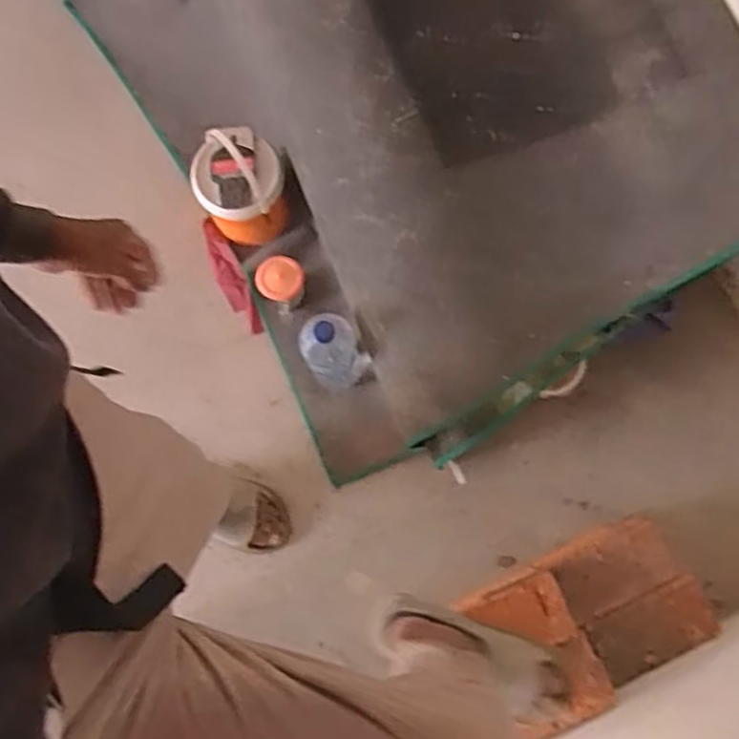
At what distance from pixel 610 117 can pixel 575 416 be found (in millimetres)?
491

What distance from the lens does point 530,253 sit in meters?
1.064

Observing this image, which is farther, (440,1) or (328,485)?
(328,485)

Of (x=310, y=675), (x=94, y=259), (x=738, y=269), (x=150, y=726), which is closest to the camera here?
(x=150, y=726)

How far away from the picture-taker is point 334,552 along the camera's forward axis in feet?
4.074

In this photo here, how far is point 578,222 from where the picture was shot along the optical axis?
3.482ft

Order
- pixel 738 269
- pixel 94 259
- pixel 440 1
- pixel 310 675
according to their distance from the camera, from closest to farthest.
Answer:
pixel 310 675 → pixel 94 259 → pixel 440 1 → pixel 738 269

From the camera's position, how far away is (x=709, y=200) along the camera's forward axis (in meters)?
0.989

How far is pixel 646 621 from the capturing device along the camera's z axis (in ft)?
3.495

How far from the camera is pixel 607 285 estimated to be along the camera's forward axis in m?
1.076

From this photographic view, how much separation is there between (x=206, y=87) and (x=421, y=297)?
23.51 inches

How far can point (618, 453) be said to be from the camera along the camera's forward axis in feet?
3.967

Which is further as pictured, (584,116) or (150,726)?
(584,116)

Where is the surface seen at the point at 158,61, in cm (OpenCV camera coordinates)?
(-40.4, -58.9, 135.4)

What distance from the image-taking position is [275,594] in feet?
3.988

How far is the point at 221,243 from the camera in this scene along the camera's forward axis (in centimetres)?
135.5

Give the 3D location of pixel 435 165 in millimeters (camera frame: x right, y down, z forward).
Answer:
(97, -299, 1038)

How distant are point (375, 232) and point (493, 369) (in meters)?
0.273

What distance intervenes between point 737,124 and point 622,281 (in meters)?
0.256

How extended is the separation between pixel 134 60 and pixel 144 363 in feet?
1.948

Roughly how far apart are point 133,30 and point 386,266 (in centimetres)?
74.5

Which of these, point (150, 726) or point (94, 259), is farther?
point (94, 259)

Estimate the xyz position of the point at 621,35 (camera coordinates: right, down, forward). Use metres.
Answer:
(0.366, -0.485, 1.030)
